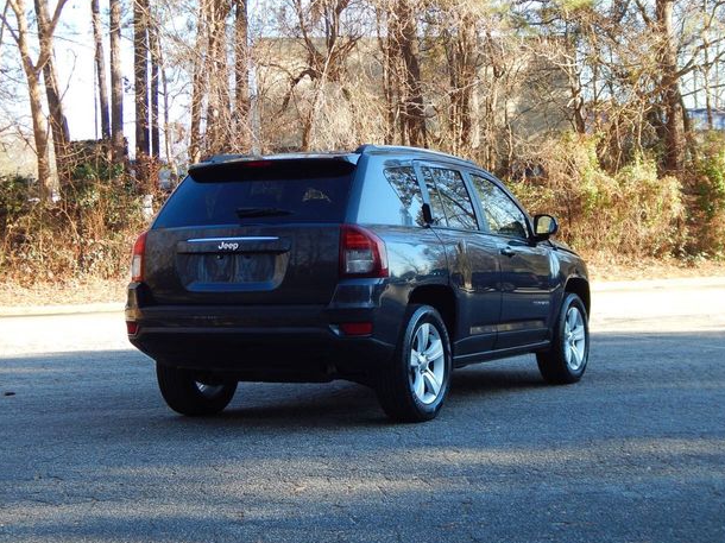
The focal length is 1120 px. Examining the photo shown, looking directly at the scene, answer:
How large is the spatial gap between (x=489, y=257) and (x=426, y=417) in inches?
60.6

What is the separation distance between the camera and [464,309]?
7991 mm

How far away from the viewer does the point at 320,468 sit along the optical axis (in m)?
6.09

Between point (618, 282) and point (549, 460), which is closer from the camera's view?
point (549, 460)

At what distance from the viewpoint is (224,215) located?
744 centimetres

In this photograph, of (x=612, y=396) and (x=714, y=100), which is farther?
(x=714, y=100)

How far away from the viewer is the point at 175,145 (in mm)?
25052

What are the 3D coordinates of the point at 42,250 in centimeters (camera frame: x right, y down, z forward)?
(-699, -47, 2441)

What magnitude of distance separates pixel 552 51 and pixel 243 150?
8384mm

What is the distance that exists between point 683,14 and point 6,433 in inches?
1008

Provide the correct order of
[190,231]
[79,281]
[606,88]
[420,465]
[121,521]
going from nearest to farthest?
[121,521] < [420,465] < [190,231] < [79,281] < [606,88]

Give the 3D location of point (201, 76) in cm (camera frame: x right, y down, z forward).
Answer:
(-351, -425, 2442)

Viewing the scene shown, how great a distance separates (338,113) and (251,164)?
56.9ft

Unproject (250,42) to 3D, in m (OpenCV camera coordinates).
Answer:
(-2.49, -5.09, 24.83)

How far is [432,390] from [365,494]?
7.18 feet

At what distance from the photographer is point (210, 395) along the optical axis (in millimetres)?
8290

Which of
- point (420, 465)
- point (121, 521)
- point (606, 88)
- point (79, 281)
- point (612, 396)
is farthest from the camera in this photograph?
point (606, 88)

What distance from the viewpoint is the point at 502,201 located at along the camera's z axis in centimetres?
926

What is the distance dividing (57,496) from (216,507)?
0.90 meters

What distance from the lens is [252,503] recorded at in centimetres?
535

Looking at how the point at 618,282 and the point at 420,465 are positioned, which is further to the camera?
the point at 618,282

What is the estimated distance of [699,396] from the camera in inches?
336

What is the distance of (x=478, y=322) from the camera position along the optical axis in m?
8.24
